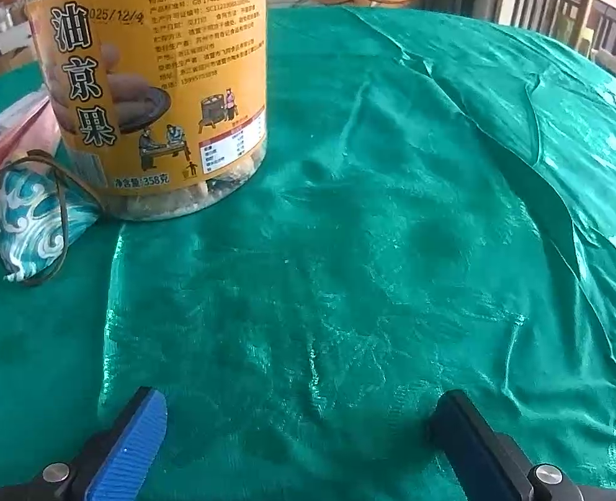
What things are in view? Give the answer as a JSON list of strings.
["plastic jar with a printed label", "patterned pouch with a brown cord", "table covering", "gripper fingers"]
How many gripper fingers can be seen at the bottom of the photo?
Two
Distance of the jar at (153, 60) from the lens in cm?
~11.9 centimetres
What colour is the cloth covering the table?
Green
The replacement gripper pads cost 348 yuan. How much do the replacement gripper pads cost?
The replacement gripper pads cost 348 yuan.
